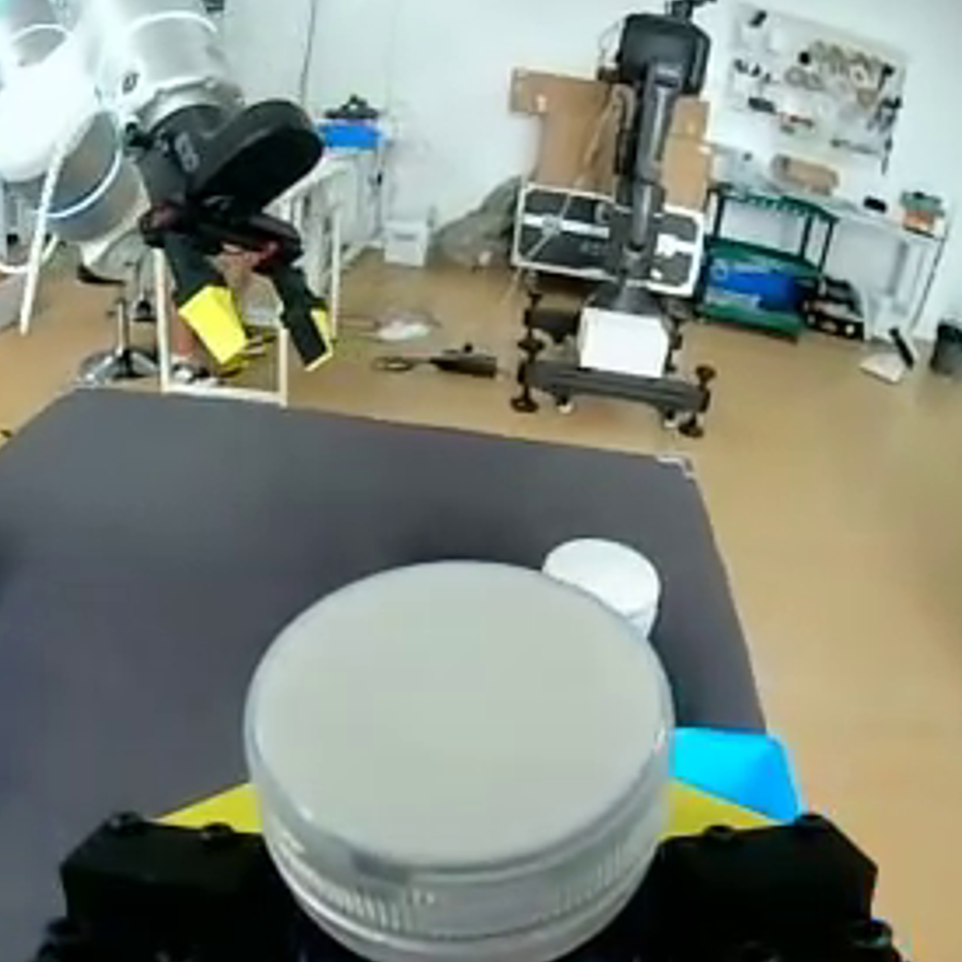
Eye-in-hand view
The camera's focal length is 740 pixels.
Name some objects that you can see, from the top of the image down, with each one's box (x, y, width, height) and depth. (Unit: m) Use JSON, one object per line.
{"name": "cardboard box", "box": [511, 70, 199, 140], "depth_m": 3.510}
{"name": "white round lid", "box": [542, 539, 119, 77], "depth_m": 0.240}

